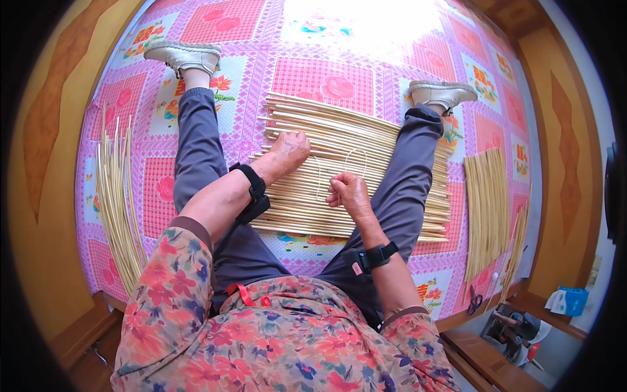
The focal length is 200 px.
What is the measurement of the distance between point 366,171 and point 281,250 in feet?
0.994

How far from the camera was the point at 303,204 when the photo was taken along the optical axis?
1.645ft

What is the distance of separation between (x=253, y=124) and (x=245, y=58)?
0.220m

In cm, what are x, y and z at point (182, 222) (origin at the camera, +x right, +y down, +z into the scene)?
(-15.8, 3.4, 20.4)

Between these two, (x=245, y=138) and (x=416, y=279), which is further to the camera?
(x=416, y=279)

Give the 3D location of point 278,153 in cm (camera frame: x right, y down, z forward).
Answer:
(-7.0, -8.2, 39.3)

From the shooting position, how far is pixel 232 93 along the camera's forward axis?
47.1 centimetres

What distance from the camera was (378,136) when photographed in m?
0.518

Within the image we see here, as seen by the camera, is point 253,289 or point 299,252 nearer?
point 253,289

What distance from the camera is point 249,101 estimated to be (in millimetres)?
479

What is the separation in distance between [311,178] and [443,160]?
0.436 meters

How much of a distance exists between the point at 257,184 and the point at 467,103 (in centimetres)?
82.3

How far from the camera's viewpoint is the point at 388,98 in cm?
52.5

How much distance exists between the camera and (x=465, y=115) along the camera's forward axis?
0.570 meters

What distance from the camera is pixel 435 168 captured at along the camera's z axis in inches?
21.63

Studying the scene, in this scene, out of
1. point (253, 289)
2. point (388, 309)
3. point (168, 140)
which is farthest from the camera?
point (168, 140)

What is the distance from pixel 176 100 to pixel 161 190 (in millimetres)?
273

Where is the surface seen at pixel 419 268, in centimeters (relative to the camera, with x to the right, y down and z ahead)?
(34.2, 24.1, 55.4)

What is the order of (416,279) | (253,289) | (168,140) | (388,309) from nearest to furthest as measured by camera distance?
(388,309), (253,289), (168,140), (416,279)

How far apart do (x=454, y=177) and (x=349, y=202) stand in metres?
0.460

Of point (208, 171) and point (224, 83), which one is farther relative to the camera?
point (224, 83)

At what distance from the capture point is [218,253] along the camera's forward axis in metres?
0.374

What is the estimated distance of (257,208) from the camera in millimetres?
362
